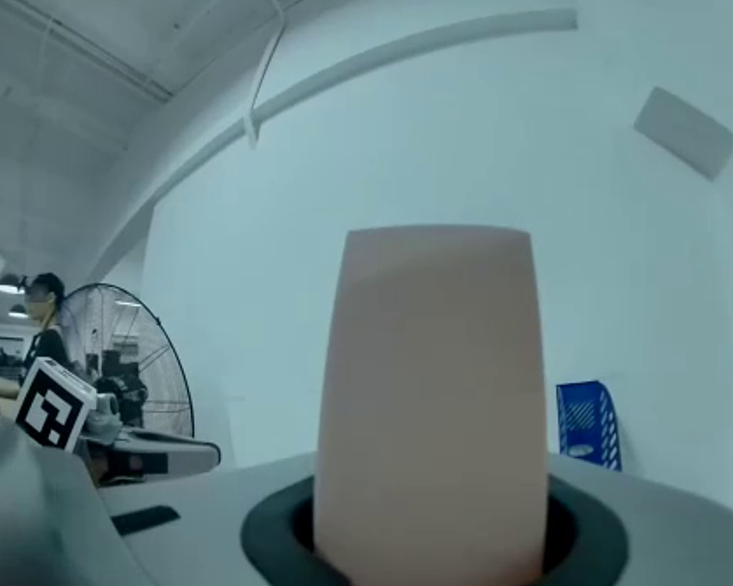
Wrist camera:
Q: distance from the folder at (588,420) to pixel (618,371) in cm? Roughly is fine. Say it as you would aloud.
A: twelve centimetres
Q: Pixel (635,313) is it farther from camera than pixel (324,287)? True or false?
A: false
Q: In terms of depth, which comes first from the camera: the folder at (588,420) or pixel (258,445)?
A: the folder at (588,420)
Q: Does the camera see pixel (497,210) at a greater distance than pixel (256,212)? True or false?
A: false
